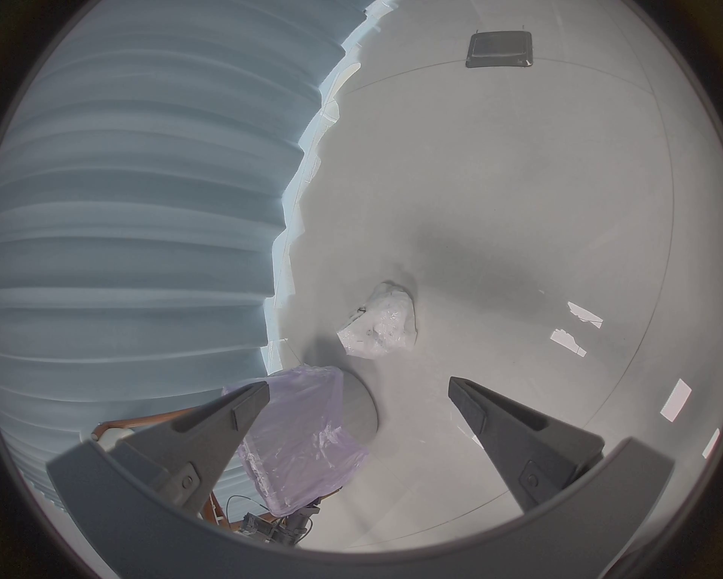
- the point at [220, 358] distance to camera: 0.61 m
- farther of the point at [504, 144] and the point at [232, 357]: The point at [232, 357]
- camera-to-point at [219, 382] distance: 0.58 m
- closer to viewer the point at [361, 150] vs the point at [402, 459]: The point at [402, 459]
- the point at [492, 258] depth value: 0.20 m
- the point at [220, 358]–the point at [361, 150] distance: 0.80 m
